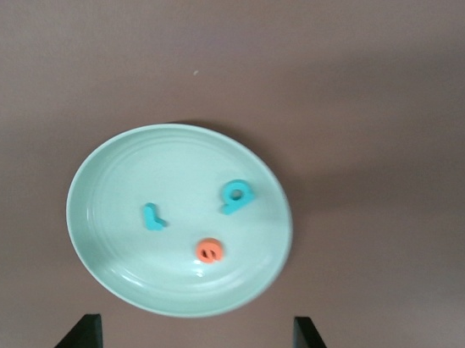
how far the blue plate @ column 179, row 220 from gripper fingers
Give it in cm.

About 15.6 cm

